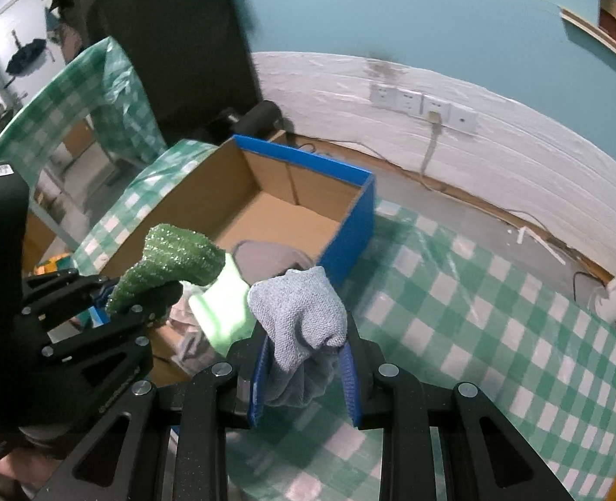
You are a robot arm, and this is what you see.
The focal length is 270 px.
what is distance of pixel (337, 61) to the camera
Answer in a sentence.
Pixel (337, 61) sits 67cm from the camera.
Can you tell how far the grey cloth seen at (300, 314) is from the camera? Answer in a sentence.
The camera sees the grey cloth seen at (300, 314) at a depth of 10cm.
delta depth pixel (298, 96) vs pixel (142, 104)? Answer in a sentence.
Along the optical axis, pixel (298, 96) lies beyond pixel (142, 104) by 40cm.
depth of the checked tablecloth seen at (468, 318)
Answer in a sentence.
From the lens, the checked tablecloth seen at (468, 318) is about 27cm away.
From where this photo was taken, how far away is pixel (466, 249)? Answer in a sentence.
The depth at pixel (466, 249) is 30cm.
